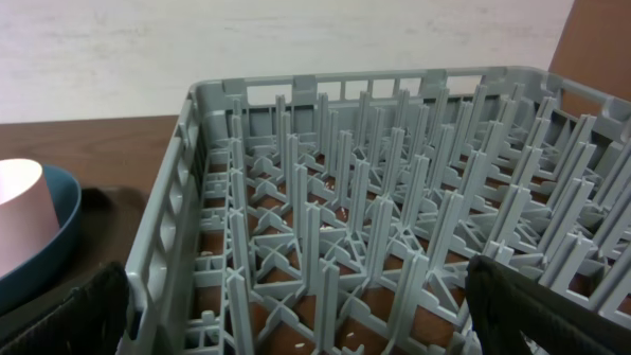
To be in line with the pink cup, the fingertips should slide 0.211 meters left.
